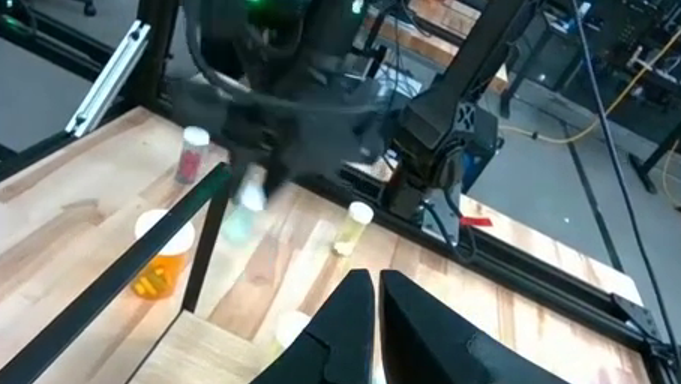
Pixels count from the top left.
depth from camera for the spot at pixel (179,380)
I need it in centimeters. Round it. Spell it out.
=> Thirty-one centimetres
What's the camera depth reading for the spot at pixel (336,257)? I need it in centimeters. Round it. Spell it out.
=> Fifty-four centimetres
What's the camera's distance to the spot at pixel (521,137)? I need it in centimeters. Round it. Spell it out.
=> Three hundred sixty-three centimetres
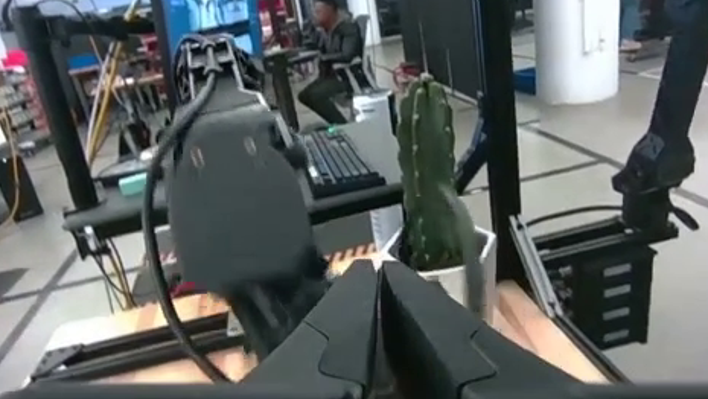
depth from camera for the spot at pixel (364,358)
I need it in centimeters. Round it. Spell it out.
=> Six centimetres
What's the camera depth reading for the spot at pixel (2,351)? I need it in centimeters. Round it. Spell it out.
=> Two hundred twenty-four centimetres
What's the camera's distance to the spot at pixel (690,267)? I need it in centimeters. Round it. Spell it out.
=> Two hundred six centimetres
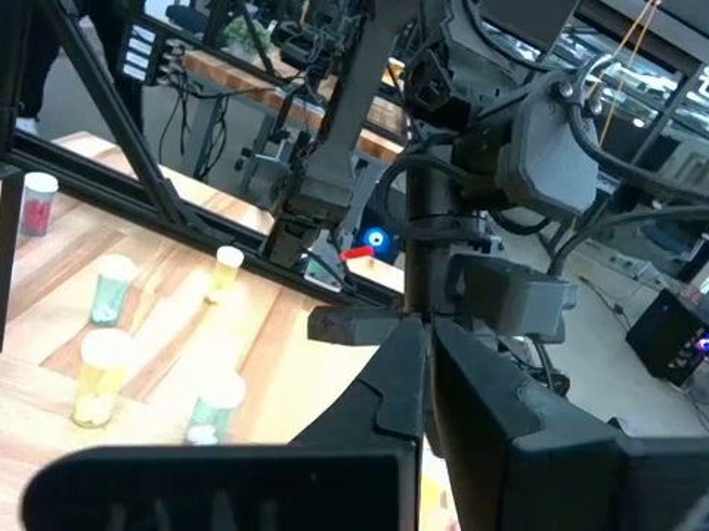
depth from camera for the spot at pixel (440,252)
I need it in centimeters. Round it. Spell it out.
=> Thirty centimetres
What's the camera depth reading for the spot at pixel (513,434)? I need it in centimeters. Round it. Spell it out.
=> Six centimetres
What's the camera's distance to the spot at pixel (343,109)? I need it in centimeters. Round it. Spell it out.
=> Fifty-three centimetres
